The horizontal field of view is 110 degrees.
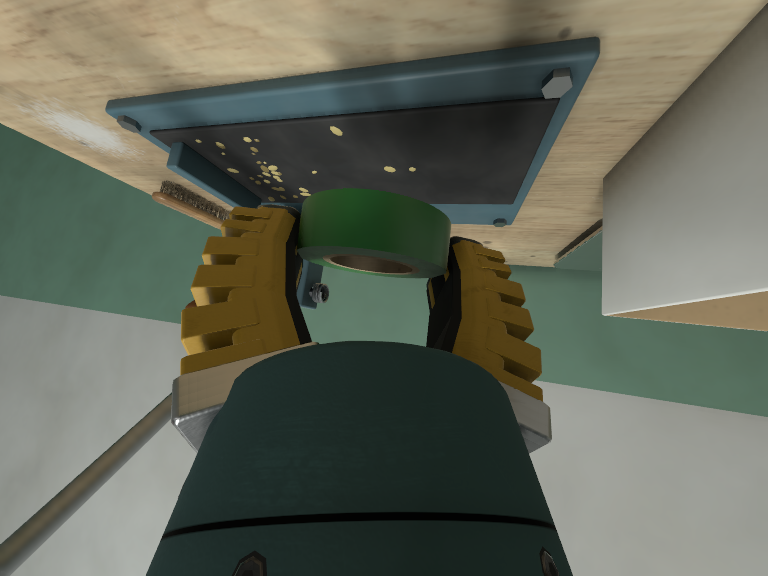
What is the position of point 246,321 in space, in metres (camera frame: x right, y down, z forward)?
(-0.032, 0.008, 0.064)

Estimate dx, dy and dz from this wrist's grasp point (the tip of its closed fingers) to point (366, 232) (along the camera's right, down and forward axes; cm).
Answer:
(0.0, -0.7, -3.3)

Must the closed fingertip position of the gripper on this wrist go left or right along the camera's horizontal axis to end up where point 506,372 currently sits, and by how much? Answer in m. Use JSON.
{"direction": "right", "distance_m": 0.037}

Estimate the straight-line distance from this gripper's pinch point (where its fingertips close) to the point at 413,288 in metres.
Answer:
0.43

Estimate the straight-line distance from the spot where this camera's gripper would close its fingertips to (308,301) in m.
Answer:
0.23

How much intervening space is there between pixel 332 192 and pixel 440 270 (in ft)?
0.16

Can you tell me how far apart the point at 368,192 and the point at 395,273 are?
50 mm

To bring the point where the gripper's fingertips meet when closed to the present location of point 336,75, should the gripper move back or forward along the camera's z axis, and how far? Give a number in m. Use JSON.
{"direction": "forward", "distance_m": 0.042}

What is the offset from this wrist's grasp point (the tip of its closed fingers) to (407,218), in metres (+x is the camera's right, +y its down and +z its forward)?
(0.013, -0.012, -0.031)

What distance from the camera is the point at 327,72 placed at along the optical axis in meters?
0.16

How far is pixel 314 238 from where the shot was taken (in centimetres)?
9.0

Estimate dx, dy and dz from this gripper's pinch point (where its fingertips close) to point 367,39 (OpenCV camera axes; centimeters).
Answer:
(-0.3, -12.1, 2.5)

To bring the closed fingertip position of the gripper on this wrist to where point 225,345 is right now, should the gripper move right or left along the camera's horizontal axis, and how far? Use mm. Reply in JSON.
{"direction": "left", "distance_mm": 32}

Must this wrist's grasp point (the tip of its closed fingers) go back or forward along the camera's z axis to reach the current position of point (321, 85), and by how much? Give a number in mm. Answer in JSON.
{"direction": "forward", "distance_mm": 44}

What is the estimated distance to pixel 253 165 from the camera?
0.25 metres

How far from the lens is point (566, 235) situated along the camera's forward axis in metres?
0.35

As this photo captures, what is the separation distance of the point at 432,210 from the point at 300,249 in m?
0.05

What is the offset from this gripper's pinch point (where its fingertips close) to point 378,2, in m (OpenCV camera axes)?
(0.003, -0.123, 0.008)

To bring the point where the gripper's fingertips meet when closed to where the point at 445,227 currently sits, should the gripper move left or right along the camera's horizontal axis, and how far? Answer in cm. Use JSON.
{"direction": "right", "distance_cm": 2.8}

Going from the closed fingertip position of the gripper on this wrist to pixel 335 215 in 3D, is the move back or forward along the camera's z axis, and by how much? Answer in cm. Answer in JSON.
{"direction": "back", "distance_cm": 3.1}
